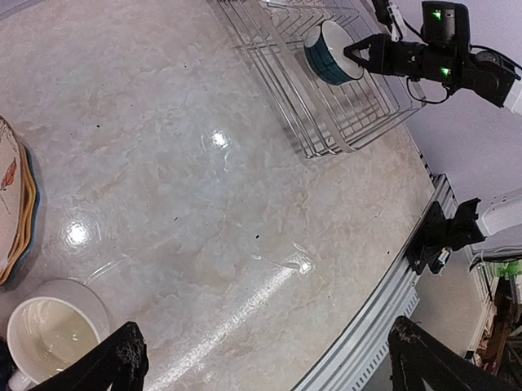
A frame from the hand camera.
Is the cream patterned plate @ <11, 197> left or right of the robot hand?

left

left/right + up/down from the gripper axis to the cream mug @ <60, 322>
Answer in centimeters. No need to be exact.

left: 22 centimeters; down: 15 centimeters

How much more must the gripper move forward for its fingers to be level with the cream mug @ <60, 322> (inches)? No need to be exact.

4 inches

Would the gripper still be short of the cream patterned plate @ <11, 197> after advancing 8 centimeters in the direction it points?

yes

